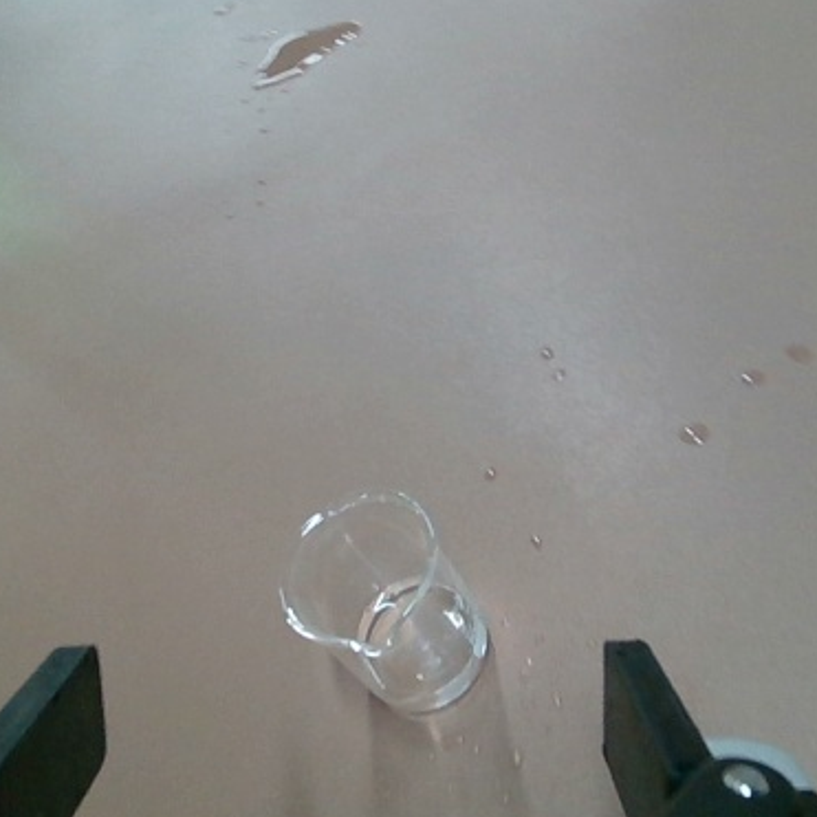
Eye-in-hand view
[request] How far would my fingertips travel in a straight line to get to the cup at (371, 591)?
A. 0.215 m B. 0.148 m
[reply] B. 0.148 m
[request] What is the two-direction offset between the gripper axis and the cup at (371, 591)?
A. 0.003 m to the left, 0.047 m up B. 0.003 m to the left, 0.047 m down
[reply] B. 0.003 m to the left, 0.047 m down
